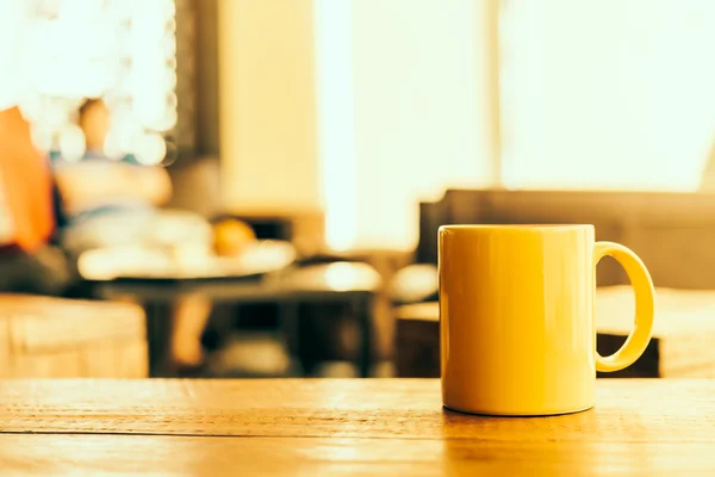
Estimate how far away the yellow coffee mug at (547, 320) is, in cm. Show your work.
Edge pixels: (439, 316), (655, 316)
Physical span ≈ 12.9 cm
Span in pixels = 655 - 439 = 216 px
Focal length ≈ 910 px
Depth = focal length × physical span / span in pixels = 910 × 12.9 / 216 = 54.3 cm
